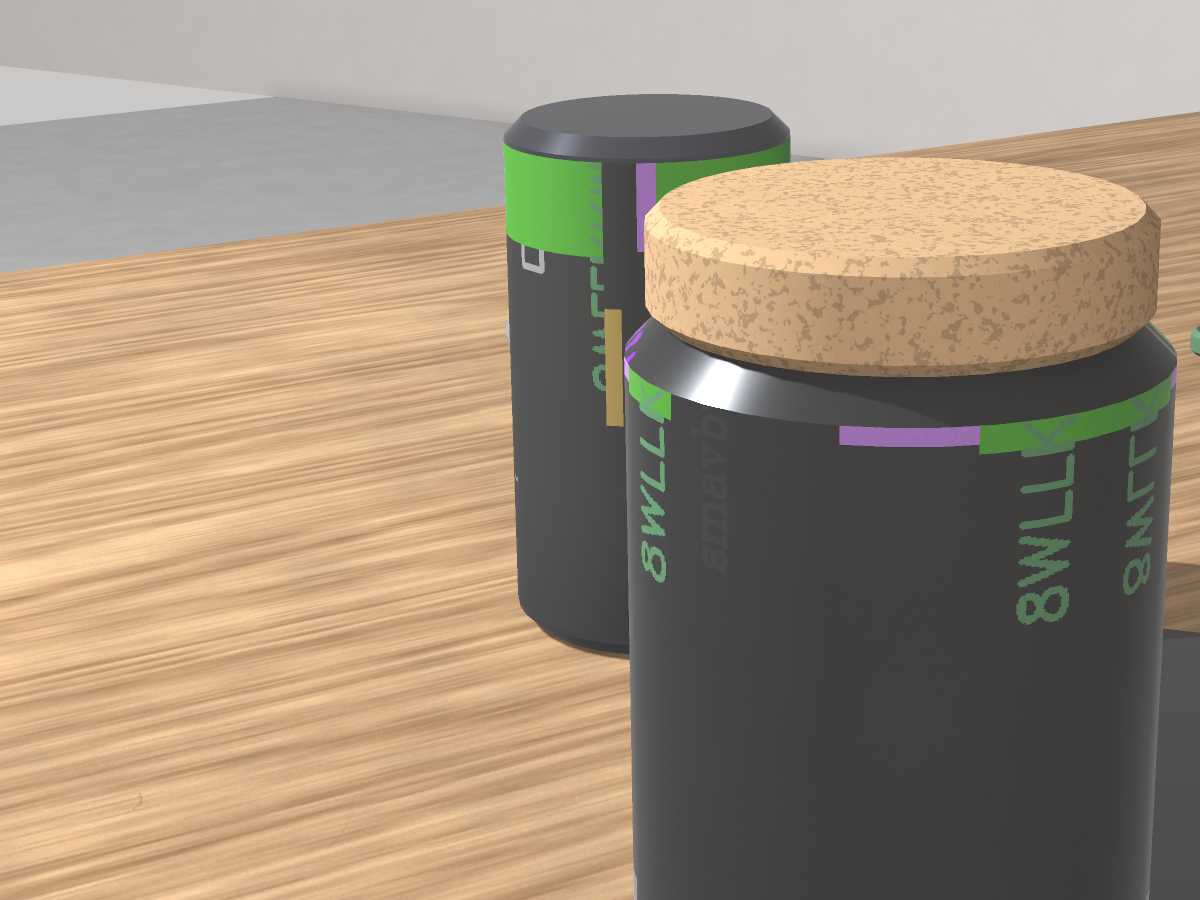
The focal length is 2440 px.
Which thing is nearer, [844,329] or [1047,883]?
[844,329]

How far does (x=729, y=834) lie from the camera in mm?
322

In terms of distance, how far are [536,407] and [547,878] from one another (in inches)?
5.25

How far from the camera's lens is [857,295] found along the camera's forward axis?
11.59 inches

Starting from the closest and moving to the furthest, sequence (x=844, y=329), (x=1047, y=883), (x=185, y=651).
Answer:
1. (x=844, y=329)
2. (x=1047, y=883)
3. (x=185, y=651)

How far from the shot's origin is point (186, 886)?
46.5cm

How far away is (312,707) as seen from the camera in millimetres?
545

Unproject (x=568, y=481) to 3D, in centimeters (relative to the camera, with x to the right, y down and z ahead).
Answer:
(-0.7, 0.7, 56.0)

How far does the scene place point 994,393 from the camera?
0.298m

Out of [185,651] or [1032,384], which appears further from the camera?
[185,651]

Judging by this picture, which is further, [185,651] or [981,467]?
[185,651]

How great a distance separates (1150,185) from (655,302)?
0.797 metres

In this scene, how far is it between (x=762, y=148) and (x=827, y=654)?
9.97 inches

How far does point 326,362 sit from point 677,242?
52.1cm

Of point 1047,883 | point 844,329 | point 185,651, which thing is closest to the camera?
point 844,329

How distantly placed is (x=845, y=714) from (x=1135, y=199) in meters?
0.079

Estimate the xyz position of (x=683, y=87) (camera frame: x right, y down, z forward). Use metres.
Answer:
(0.154, -0.670, 4.508)

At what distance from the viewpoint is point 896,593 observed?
0.302 metres

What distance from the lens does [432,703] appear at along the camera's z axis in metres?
0.546

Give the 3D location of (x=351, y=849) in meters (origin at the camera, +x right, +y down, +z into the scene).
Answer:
(-0.049, 0.078, 0.478)

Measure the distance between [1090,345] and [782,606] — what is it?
5.0cm

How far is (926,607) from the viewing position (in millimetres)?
302

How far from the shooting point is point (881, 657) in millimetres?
305
